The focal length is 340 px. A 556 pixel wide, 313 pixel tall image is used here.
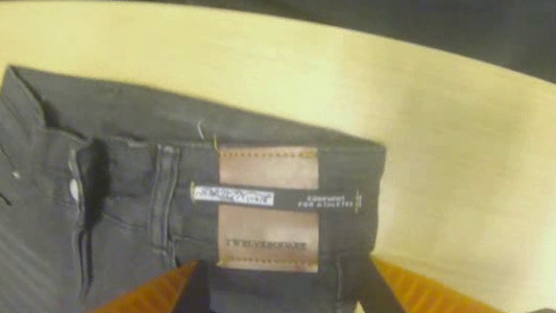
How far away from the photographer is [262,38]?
162 mm

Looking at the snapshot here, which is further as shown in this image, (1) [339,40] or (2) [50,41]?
(2) [50,41]

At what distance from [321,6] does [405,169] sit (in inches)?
20.14

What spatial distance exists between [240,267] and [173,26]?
15.8 cm

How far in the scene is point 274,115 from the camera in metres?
0.16

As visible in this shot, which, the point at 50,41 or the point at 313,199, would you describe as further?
the point at 50,41

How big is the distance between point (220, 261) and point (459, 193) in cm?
11.2

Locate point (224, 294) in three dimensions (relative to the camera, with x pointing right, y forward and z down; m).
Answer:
(-0.025, 0.145, 0.074)

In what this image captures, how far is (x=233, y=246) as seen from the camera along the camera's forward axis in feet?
0.47

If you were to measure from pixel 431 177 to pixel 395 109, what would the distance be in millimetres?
38

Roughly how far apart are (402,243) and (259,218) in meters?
0.07

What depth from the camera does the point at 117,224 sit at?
165mm

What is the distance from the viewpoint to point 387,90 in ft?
0.46

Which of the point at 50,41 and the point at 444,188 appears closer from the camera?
the point at 444,188

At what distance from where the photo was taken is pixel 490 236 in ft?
0.42

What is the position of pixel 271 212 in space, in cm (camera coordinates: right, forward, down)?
(-0.3, 14.1, 2.7)

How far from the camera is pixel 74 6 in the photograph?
227 millimetres

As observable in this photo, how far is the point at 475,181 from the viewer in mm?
129

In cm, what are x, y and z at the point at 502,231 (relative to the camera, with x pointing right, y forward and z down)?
(10.2, 12.5, 4.1)

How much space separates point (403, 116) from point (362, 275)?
8.2cm

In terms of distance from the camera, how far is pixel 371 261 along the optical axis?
0.14 m
